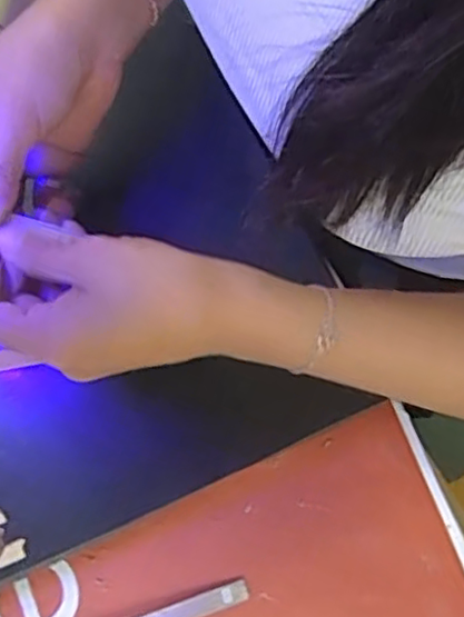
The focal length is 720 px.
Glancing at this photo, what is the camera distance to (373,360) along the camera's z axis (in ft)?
1.088

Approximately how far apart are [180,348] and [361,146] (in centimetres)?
12.1

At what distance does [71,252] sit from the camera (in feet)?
1.047

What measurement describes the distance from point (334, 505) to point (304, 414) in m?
0.060

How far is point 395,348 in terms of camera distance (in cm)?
33.2

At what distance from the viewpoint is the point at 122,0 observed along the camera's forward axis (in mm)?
369

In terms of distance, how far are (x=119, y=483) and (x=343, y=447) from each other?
0.135 meters

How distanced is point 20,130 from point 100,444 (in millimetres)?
177

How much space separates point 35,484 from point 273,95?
0.821ft

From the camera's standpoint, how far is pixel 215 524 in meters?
0.420

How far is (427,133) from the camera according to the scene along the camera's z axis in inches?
8.60

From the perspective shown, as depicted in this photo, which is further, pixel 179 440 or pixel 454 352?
pixel 179 440

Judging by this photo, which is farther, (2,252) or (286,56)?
(2,252)

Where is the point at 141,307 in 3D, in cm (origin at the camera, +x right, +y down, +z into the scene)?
(-3.8, 0.0, 30.7)

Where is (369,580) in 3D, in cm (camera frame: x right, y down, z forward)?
(8.1, 16.0, 41.7)

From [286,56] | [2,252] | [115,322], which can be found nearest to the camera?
[286,56]

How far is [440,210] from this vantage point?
26.1 centimetres

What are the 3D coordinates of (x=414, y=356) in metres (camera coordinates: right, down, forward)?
(0.085, 0.022, 0.333)

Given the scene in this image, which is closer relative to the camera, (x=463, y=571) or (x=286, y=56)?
(x=286, y=56)

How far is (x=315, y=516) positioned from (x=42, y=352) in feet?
0.682

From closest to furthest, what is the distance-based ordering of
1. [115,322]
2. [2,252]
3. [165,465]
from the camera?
[115,322] < [2,252] < [165,465]

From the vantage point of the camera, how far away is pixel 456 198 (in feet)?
0.815

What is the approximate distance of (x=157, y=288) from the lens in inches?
12.16
